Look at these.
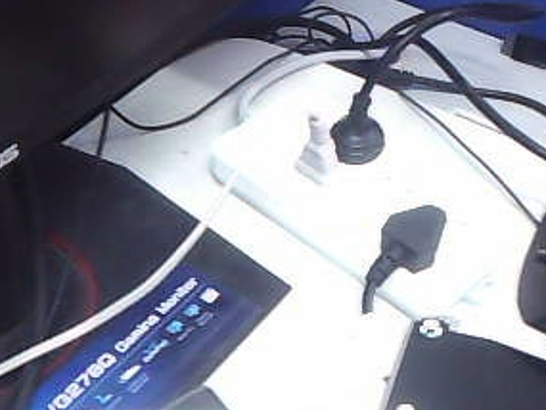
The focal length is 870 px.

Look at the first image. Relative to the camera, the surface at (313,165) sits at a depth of 20.5 inches.
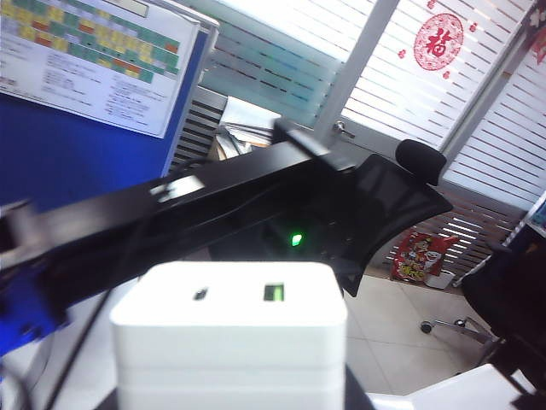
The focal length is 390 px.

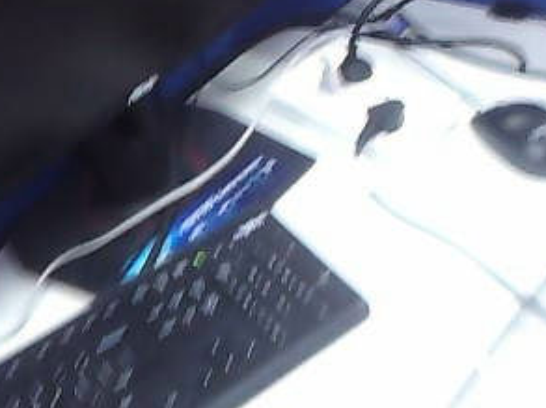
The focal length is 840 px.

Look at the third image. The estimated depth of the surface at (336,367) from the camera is 24.9 inches.
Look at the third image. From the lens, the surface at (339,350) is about 25.3 inches away.
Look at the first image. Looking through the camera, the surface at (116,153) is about 23.0 inches away.
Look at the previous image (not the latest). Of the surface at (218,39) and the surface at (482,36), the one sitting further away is the surface at (482,36).
